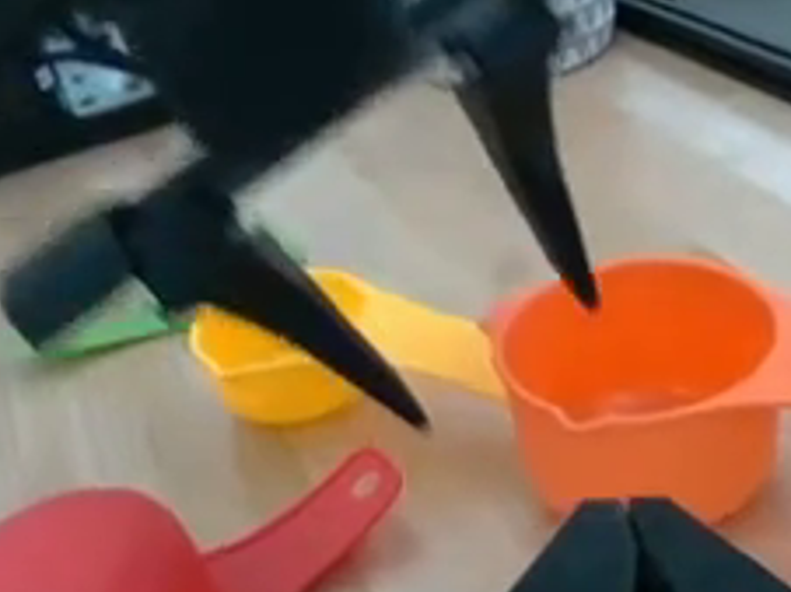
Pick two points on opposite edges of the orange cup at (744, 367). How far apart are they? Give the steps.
Physical size: about 6.4 cm
Edge pixels: (718, 262), (770, 473)
Size in pixels = sqrt((770 - 718)^2 + (473 - 262)^2) = 217 px
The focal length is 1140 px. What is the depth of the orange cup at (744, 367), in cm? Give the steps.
Distance = focal length * physical size / size in pixels = 1140 * 6.4 / 217 = 33.6 cm
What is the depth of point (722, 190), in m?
0.51
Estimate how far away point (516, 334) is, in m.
0.34
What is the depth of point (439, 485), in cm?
37.0
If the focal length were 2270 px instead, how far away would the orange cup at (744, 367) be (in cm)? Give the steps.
Distance = focal length * physical size / size in pixels = 2270 * 6.4 / 217 = 66.9 cm
